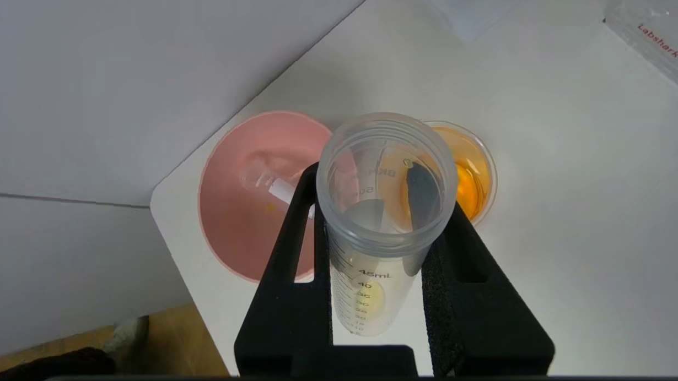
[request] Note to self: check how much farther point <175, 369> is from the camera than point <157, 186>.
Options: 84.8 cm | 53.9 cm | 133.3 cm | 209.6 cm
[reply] 84.8 cm
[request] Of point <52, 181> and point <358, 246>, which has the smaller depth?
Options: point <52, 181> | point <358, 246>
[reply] point <358, 246>
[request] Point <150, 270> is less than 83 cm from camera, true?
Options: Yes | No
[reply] Yes
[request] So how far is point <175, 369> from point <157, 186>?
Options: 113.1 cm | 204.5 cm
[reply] 113.1 cm
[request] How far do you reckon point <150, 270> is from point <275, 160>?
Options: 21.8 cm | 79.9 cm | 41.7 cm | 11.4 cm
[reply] 41.7 cm
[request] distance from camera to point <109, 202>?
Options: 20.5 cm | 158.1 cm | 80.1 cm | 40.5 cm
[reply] 40.5 cm
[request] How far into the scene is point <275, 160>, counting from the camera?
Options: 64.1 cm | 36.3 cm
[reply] 36.3 cm
